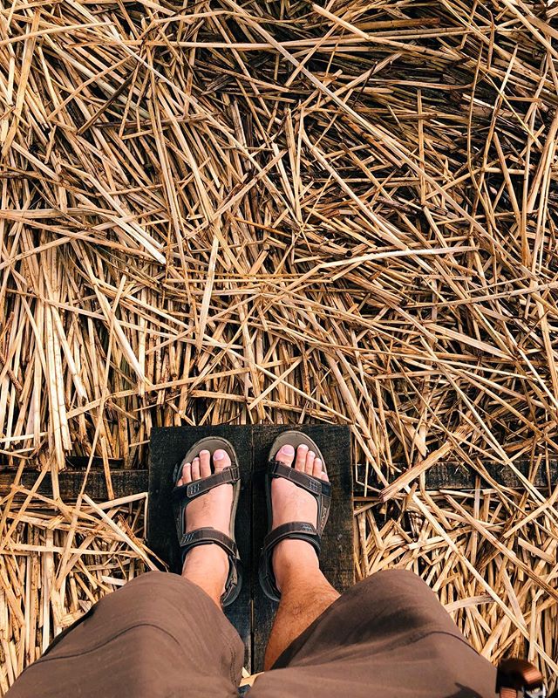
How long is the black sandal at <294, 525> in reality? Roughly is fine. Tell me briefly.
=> Approximately 0.3m.
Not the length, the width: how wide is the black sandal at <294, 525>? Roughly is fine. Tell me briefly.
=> Somewhere near 0.1m.
